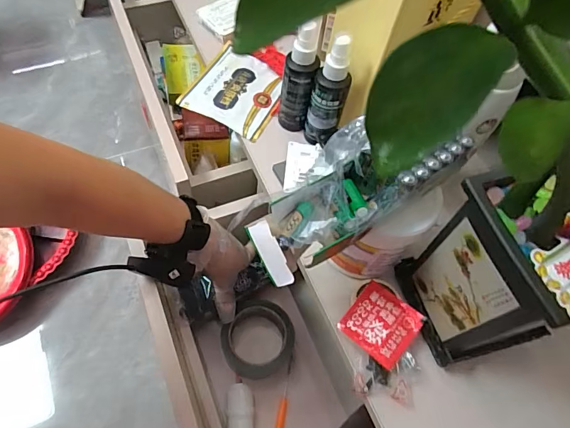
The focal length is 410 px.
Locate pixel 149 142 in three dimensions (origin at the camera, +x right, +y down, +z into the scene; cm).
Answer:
(-32.5, -17.0, 95.2)

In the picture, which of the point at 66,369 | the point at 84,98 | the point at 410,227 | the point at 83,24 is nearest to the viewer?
the point at 410,227

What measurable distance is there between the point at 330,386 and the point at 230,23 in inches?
21.73

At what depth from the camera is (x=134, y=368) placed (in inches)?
27.55

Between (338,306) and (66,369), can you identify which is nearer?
(338,306)

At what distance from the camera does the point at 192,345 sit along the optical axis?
52.6cm

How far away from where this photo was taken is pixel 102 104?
1043 mm

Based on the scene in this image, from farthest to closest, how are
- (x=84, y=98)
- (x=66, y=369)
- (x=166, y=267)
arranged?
(x=84, y=98) > (x=66, y=369) > (x=166, y=267)

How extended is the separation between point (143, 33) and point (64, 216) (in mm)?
672

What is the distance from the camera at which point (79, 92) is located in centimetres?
106.1

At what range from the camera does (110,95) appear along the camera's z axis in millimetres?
1043

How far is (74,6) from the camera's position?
3.844 ft

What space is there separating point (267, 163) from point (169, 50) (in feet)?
1.226

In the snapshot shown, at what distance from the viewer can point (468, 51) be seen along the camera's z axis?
10.4 cm

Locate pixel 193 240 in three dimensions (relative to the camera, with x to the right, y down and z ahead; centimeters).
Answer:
(-10.0, 2.9, 43.7)

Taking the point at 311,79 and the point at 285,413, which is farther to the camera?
the point at 285,413

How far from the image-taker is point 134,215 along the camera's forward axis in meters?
0.342

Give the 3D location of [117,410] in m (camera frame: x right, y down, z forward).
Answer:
(-0.283, 0.330, 0.665)

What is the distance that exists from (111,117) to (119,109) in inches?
1.20

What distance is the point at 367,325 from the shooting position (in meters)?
0.409

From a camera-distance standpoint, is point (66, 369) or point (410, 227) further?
point (66, 369)

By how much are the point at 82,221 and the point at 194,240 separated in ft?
0.466

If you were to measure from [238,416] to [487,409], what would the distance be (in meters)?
0.283
